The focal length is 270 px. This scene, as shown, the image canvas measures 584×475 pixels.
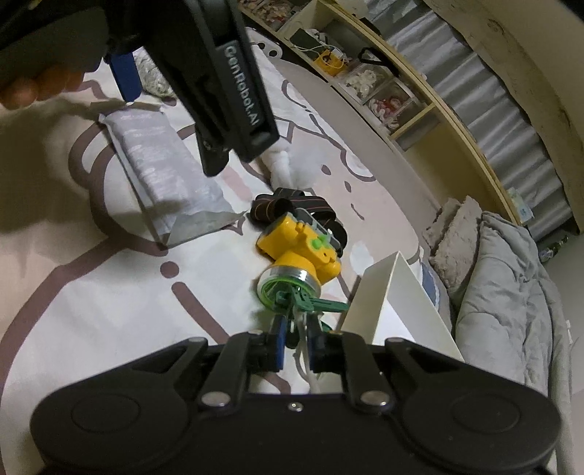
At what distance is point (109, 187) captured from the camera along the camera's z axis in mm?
152

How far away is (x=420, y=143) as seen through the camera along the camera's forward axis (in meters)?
1.160

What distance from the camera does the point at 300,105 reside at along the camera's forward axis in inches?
20.36

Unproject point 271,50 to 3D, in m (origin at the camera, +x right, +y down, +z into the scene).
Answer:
(-0.111, -0.848, 0.910)

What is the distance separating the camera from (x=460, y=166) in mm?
1101

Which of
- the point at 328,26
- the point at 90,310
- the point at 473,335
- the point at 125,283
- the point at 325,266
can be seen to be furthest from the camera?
the point at 328,26

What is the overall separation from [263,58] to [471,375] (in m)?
0.679

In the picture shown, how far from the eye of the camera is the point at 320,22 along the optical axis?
977mm

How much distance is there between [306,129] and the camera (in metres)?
0.473

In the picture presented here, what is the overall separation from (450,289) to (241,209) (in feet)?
2.188

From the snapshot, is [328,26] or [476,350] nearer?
[476,350]

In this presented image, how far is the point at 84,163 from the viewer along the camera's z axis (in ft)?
0.463

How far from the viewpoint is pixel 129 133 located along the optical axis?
0.164 m

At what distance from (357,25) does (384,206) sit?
0.885m

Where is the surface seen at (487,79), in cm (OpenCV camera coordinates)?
(93.1, -85.1, 87.9)

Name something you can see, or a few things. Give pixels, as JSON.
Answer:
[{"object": "green clip", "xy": [305, 301]}]

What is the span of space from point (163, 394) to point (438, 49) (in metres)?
1.547

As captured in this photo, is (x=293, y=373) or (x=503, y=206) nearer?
(x=293, y=373)
